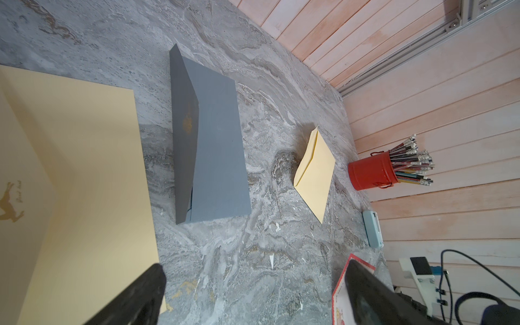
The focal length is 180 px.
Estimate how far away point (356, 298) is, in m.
0.084
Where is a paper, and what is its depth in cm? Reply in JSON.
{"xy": [76, 117], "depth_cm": 16.7}
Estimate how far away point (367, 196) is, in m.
0.645
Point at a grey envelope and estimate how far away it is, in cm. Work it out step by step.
Pixel: (212, 190)
Endpoints: (205, 67), (213, 219)
Span in pixels = √((213 - 205)² + (219 - 67)²) = 152 px
Real span ≈ 21.7 cm
Depth = focal length · real span / span in pixels = 180 · 21.7 / 152 = 25.7 cm
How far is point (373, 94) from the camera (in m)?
0.709
